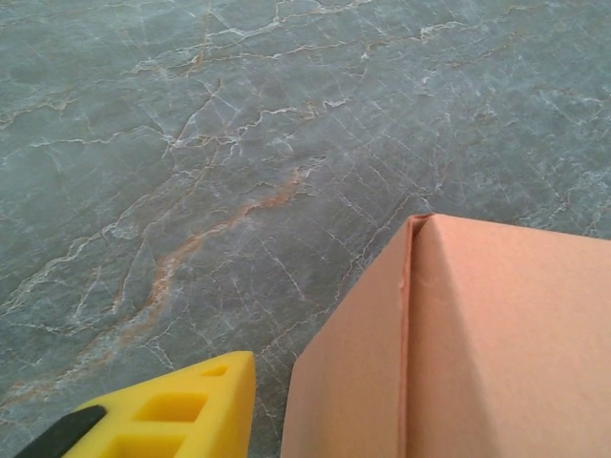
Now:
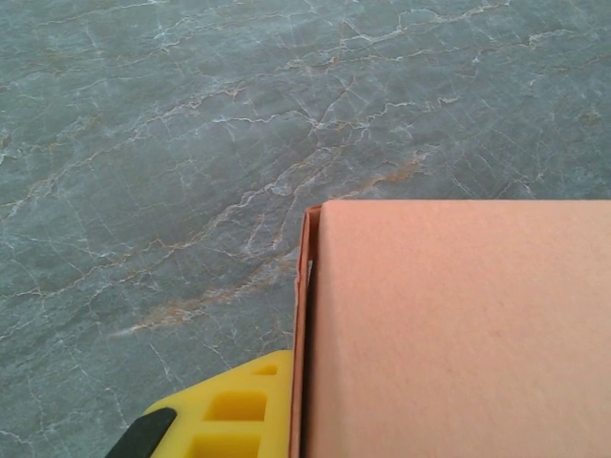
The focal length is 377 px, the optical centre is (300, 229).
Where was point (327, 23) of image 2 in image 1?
[189, 14]
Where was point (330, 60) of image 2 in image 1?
[192, 60]
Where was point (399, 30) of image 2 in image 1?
[276, 22]
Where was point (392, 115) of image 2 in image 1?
[269, 125]
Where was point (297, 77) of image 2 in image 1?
[148, 83]
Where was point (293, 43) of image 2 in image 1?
[144, 40]
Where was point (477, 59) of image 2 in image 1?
[366, 55]
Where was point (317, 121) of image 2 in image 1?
[174, 138]
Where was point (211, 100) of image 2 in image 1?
[28, 117]
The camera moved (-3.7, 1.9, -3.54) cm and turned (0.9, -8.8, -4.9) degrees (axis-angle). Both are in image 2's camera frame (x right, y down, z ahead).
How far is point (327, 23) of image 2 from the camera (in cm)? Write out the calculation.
Match in image 1: (189, 14)
Lens distortion: small
With the camera's turn undone = (189, 14) rotated by (-0.9, 8.8, 4.9) degrees = (268, 22)
Shift in x = 268 - 327 = -59 px
Pixels from centre = 268 - 300 = -32 px
Depth = (focal length * move right - pixels from centre * move ahead) / shift = (377 * (-3.7) - (-32) * (-3.54)) / (-59) = (-1394.9 - 113.28) / (-59) = -1508.18 / (-59) = 25.6 cm
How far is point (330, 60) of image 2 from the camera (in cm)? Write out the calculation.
Match in image 1: (192, 60)
Lens distortion: small
With the camera's turn undone = (192, 60) rotated by (-0.9, 8.8, 4.9) degrees = (267, 66)
Shift in x = 267 - 330 = -63 px
Pixels from centre = 267 - 300 = -33 px
Depth = (focal length * move right - pixels from centre * move ahead) / shift = (377 * (-3.7) - (-33) * (-3.54)) / (-63) = (-1394.9 - 116.82) / (-63) = -1511.72 / (-63) = 24.0 cm
